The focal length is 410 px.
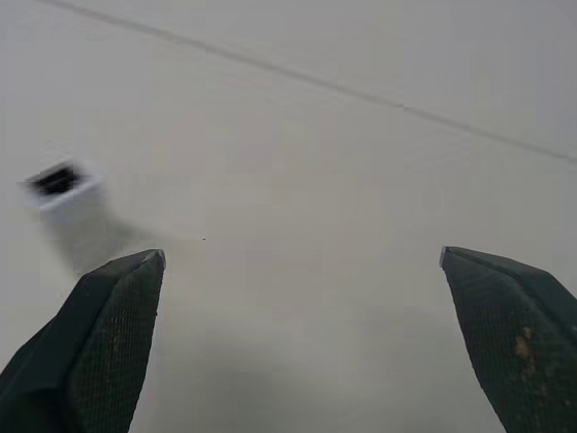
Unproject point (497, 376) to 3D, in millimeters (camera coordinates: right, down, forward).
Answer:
(40, 31, 78)

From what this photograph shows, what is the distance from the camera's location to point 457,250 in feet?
0.323

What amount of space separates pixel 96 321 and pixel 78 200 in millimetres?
75

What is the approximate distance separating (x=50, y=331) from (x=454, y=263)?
0.085 metres

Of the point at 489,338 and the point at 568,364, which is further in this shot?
the point at 489,338

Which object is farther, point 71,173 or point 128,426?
point 71,173

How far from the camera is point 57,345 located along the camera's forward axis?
5.9 centimetres

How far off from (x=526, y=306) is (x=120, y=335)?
0.232 ft

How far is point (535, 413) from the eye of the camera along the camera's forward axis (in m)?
0.067

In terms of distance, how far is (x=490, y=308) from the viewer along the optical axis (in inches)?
3.18

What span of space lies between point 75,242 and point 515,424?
132mm

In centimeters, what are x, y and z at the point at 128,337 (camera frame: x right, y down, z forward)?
(-3.0, 2.3, 7.4)

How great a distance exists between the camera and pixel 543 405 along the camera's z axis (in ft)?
0.215

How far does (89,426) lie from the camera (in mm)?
59

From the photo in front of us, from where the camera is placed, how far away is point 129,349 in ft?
0.243

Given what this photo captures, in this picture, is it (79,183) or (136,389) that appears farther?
(79,183)

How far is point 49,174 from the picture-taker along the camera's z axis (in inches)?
4.99

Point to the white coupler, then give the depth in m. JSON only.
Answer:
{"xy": [69, 199], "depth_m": 0.123}
